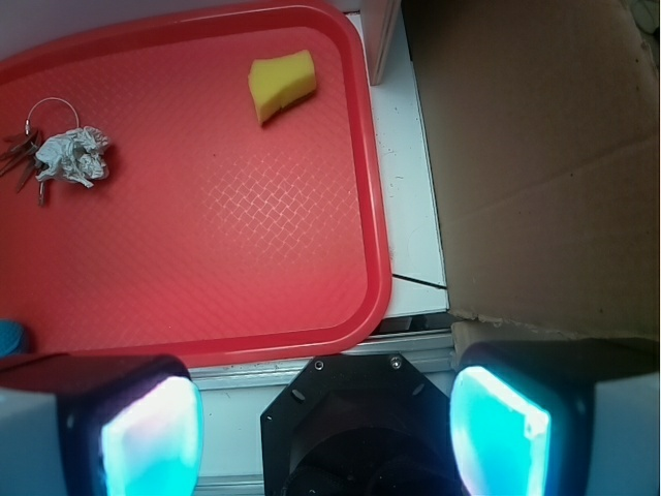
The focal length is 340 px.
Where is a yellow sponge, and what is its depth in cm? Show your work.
Location: (280, 86)
Endpoints: (250, 94), (316, 78)
Span in pixels = √((316 - 250)² + (94 - 78)²) = 68 px
Physical span ≈ 5.5 cm
Distance from the camera = focal length · physical span / span in pixels = 340 · 5.5 / 68 = 27.5 cm
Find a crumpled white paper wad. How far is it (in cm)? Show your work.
Location: (73, 156)
Endpoints: (69, 130), (75, 182)
Span in pixels = √((75 - 69)² + (182 - 130)²) = 52 px
Physical span ≈ 4.4 cm
Distance from the camera = focal length · physical span / span in pixels = 340 · 4.4 / 52 = 28.8 cm
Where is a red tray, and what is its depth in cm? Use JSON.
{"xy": [362, 258], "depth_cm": 28.7}
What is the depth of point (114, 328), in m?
0.286
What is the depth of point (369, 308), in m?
0.278
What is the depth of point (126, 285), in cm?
28.9
